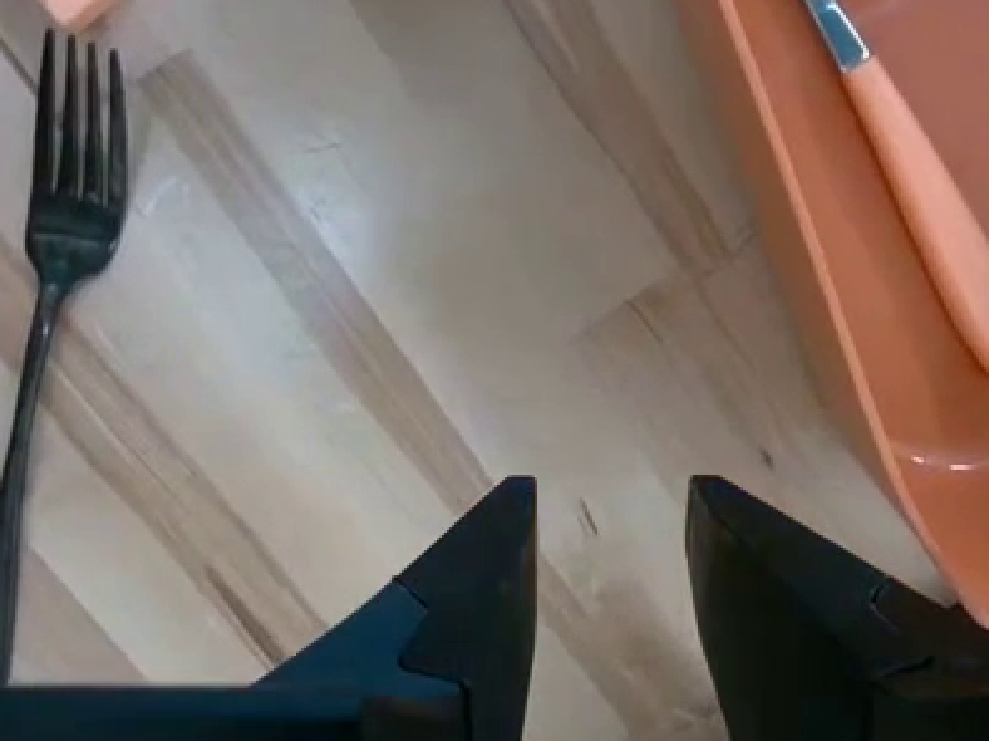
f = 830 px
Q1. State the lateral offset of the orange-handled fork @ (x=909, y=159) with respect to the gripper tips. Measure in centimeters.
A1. The side-to-side move that centers the gripper on the orange-handled fork @ (x=909, y=159) is 9.2cm to the right.

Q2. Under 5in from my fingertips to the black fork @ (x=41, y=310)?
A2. nope

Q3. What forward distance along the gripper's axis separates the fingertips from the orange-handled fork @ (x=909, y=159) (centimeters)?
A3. In the gripper's forward direction, the gap from the tips to the orange-handled fork @ (x=909, y=159) measures 14.9cm.

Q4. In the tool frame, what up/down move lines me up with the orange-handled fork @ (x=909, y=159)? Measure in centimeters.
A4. The up/down move of the end effector in its own frame that lines it up with the orange-handled fork @ (x=909, y=159) is 3.3cm up.

